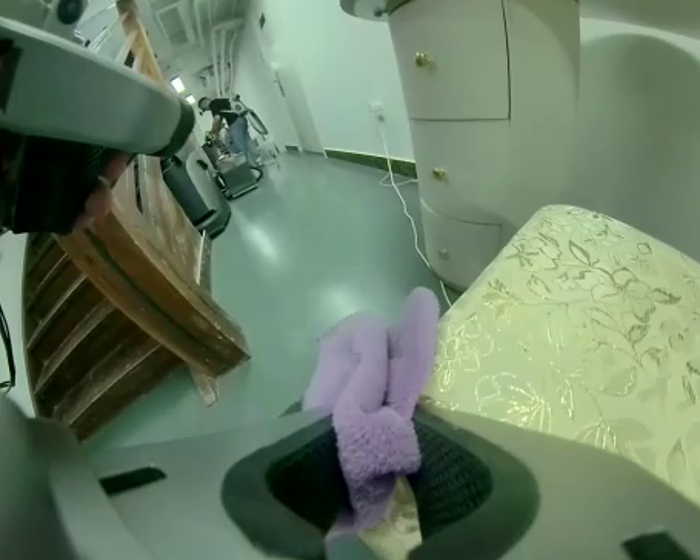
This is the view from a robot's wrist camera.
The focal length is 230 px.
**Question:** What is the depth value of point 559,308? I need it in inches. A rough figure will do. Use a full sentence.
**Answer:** Point 559,308 appears at a camera distance of 4in.

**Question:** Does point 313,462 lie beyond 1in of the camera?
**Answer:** yes

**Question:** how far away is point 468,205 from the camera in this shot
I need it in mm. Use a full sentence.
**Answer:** The range from the camera to point 468,205 is 454mm.

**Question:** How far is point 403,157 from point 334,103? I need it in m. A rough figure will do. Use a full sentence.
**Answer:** The vector from point 403,157 to point 334,103 has a length of 0.87m.

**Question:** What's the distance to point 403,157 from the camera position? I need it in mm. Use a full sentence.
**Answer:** The distance from the camera to point 403,157 is 1387mm.

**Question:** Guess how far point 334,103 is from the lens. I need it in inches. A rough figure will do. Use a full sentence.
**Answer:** From the lens, point 334,103 is about 66in away.

